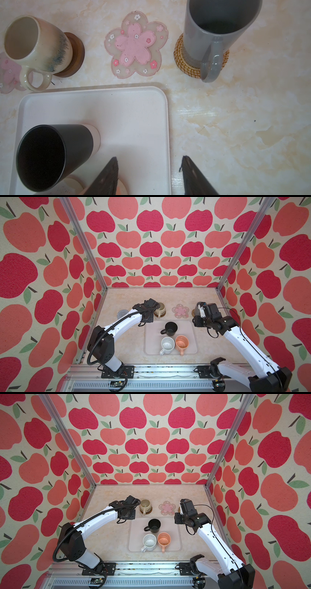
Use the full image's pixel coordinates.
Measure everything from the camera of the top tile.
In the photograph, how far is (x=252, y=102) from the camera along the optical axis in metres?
0.24

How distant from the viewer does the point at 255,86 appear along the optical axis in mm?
240

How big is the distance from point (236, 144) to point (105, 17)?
1.289 ft

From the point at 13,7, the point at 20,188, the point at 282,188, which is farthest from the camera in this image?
the point at 13,7

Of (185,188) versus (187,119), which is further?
(187,119)

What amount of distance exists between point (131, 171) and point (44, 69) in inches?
10.46

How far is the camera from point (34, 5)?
1.111 feet

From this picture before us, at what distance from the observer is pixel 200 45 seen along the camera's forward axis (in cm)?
16.7

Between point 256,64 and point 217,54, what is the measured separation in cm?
15.2

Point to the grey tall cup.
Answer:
(219, 23)

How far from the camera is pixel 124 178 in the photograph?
25.5 cm

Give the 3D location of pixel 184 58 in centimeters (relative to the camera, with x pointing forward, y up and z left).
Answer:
(25.5, 7.6, -5.9)

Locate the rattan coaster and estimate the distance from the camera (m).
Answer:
[182,65], 0.258 m

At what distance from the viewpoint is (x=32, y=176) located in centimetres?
18.5

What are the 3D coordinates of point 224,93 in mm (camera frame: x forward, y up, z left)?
(247, 8, -135)

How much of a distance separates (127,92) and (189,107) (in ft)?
0.45

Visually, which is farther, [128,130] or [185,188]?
[128,130]

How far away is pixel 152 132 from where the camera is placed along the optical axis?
25.6 cm

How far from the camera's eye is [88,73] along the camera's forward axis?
293 millimetres
